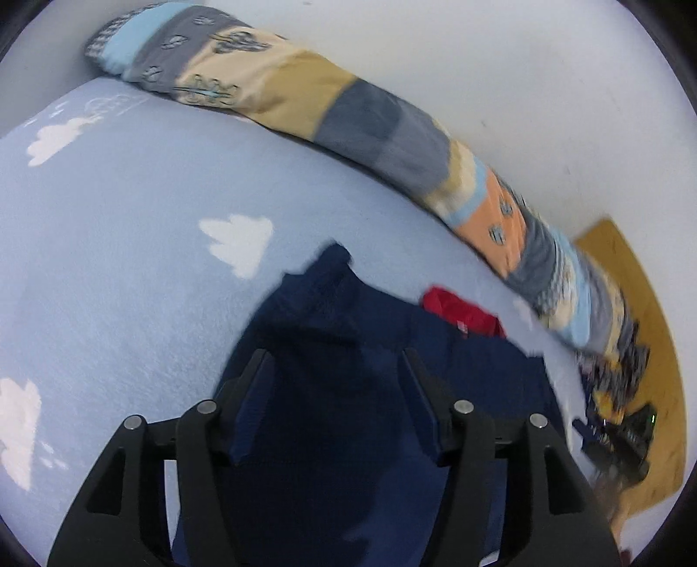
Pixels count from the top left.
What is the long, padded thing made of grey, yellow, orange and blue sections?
A patchwork bolster pillow

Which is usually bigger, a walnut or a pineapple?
A pineapple

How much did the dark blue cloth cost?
I can't tell its price from the photo.

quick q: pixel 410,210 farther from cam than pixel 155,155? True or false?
True.

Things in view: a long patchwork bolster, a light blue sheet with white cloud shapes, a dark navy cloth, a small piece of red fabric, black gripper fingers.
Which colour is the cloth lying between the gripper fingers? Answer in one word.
Navy

